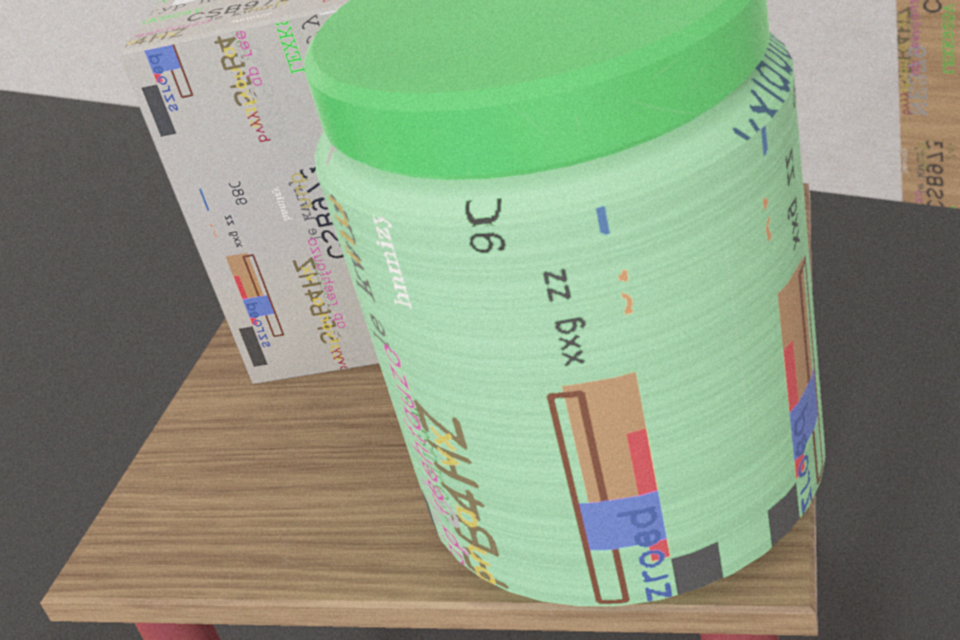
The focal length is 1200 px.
[request] Now determine: the spot at (232, 185) or the jar at (581, 279), which is farther from the camera?
[reply] the spot at (232, 185)
[request] Estimate depth: the spot at (435, 379). Give it in centimeters. Roughly is fine.
[reply] ~21 centimeters
[request] Tell me how far into the scene the spot at (20, 582) sits, measured from the camera. Give it in centimeters. Roughly is fine.
[reply] ~49 centimeters
